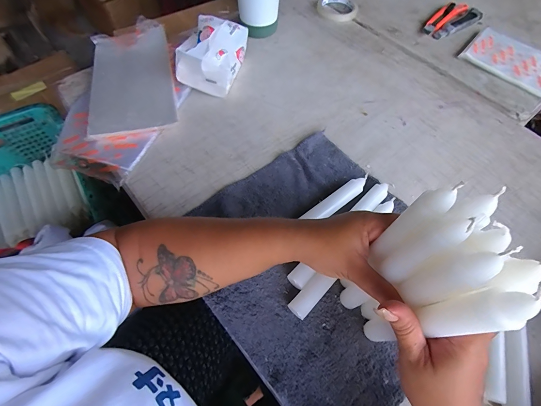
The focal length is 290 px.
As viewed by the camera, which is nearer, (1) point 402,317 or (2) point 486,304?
(2) point 486,304

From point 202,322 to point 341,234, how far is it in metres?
0.332

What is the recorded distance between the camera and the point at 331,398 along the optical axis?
286 millimetres

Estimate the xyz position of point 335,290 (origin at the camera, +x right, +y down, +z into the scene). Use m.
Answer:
(0.078, 0.105, 0.339)

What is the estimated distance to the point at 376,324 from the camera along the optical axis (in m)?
0.317

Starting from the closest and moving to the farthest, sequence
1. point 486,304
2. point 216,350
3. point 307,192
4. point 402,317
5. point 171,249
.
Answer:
point 486,304, point 402,317, point 171,249, point 307,192, point 216,350

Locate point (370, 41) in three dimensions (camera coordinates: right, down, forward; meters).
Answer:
(0.214, -0.344, 0.609)

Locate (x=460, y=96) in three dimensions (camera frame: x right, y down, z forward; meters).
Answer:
(0.358, -0.201, 0.535)

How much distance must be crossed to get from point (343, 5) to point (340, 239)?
655mm

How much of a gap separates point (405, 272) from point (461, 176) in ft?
1.024

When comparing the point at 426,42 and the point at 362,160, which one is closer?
the point at 362,160

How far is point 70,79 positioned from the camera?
0.512m

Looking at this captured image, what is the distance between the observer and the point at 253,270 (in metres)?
0.300

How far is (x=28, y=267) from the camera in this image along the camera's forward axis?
23.0 cm

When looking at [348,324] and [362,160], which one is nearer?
[348,324]

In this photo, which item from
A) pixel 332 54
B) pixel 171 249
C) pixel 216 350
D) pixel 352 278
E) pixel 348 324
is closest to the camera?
pixel 352 278

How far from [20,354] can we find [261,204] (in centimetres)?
27.4

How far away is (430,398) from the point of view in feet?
0.659

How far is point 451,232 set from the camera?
17.9cm

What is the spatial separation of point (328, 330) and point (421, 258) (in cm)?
15.9

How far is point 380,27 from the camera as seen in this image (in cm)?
63.4

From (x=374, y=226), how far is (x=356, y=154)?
223 mm

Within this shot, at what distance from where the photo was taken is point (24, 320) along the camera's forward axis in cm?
19.4
